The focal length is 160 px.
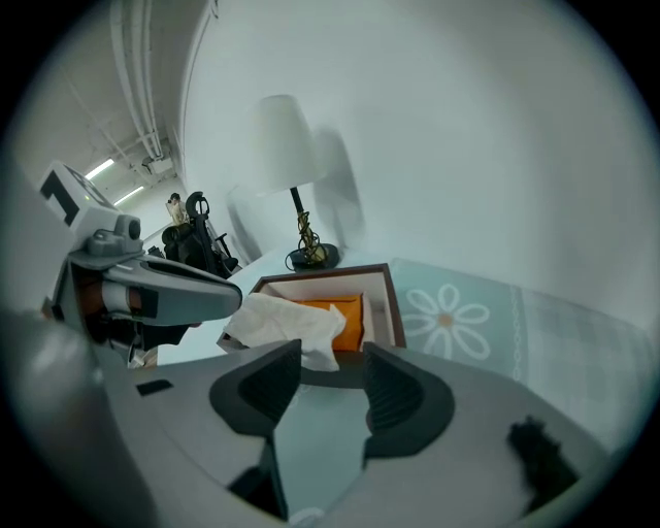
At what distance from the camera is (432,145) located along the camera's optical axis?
0.196m

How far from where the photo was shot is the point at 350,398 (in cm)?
15.2

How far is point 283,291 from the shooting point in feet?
0.798

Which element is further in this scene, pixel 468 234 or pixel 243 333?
pixel 468 234

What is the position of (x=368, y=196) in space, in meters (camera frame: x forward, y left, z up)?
(0.334, -0.088, 0.154)

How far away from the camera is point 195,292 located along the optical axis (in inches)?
3.42

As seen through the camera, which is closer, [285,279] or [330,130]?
[285,279]

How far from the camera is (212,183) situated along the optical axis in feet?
3.758

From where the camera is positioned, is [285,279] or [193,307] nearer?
[193,307]

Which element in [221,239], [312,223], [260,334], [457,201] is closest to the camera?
[260,334]

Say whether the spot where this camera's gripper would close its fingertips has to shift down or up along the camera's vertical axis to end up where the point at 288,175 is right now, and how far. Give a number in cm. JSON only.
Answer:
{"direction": "up", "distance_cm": 20.8}

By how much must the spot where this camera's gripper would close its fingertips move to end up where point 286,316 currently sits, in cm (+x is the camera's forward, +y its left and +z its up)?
(4.6, 3.8, -0.1)

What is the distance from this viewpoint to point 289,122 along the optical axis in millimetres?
212

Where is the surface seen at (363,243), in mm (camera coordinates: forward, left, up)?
(418, -91, 54)

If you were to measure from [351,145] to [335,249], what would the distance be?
256 millimetres

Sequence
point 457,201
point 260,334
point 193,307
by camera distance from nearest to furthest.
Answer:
point 193,307
point 260,334
point 457,201

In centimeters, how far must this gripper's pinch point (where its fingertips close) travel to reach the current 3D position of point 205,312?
8.7

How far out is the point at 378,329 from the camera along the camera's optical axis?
21.3 centimetres

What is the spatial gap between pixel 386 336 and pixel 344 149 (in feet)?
1.240

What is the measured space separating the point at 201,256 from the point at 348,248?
1.653m

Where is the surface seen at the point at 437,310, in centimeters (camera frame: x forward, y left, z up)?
(21.8, -17.5, -7.7)

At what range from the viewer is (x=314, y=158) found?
0.846 ft

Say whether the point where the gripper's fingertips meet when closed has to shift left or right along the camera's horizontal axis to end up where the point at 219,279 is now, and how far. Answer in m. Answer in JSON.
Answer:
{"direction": "left", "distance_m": 0.097}

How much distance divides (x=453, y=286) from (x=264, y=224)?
0.841 meters

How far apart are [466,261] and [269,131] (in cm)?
44.1

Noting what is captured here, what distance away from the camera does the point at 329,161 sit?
1.132 feet

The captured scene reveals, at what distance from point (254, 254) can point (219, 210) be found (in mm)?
763
